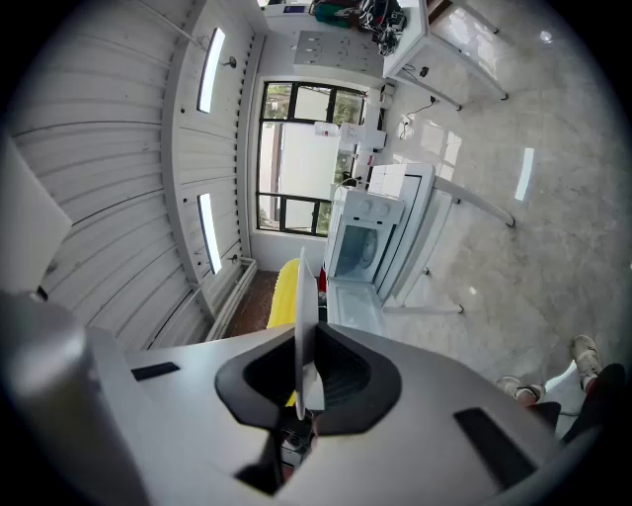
The microwave — depth? (Use skip if it's out of view.)
0.88 m
From the camera's point of view, is the point at column 361, row 134 more than 1 m away?
yep
